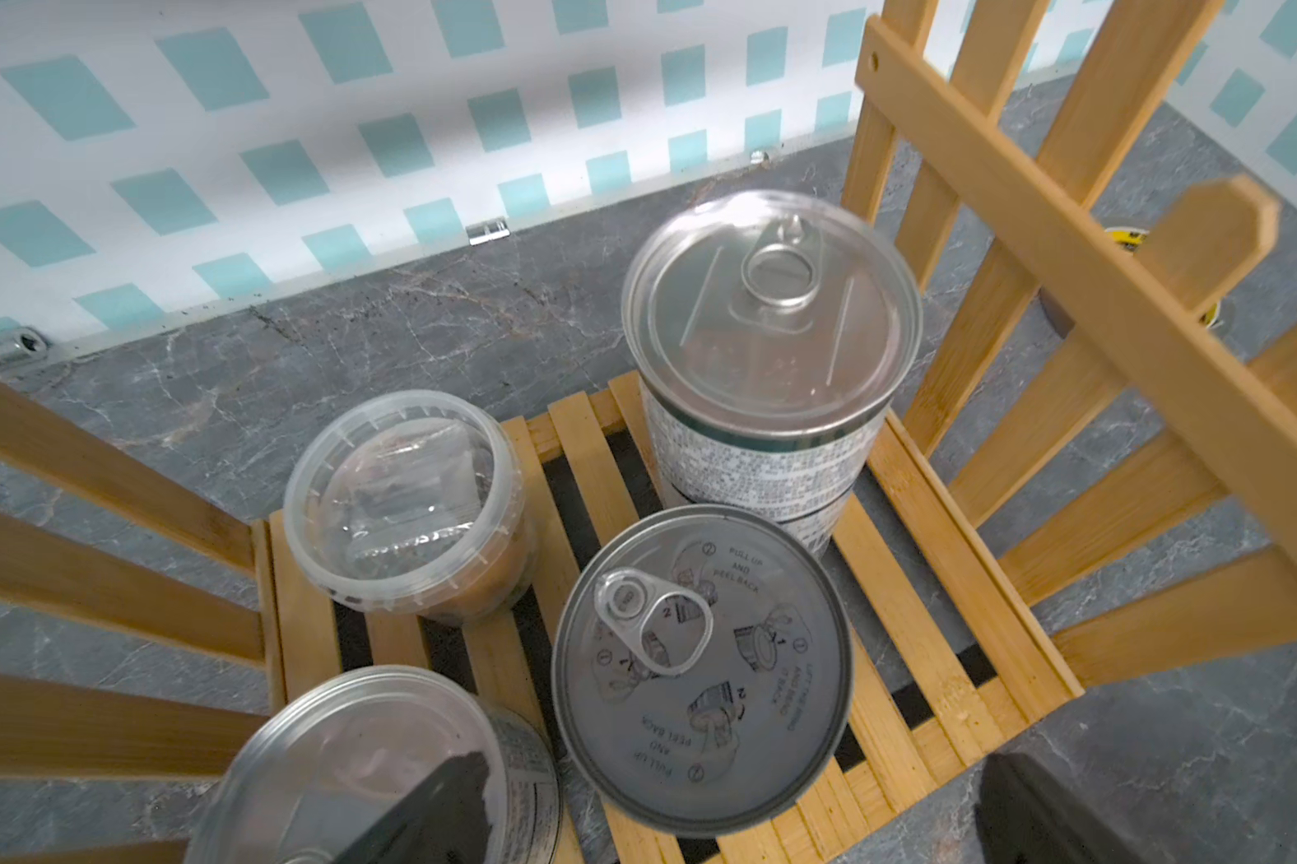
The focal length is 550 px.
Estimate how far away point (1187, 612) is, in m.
0.16
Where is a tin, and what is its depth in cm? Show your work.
Position in the image: (704, 660)
Edge pixels: (552, 671), (853, 671)
Apparent size = 853 − 552 = 301 px
Real size ≈ 7.5 cm
Depth = focal length × real size ÷ apparent size = 550 × 7.5 ÷ 301 = 13.7 cm
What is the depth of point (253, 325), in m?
0.31
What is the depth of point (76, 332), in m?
0.32
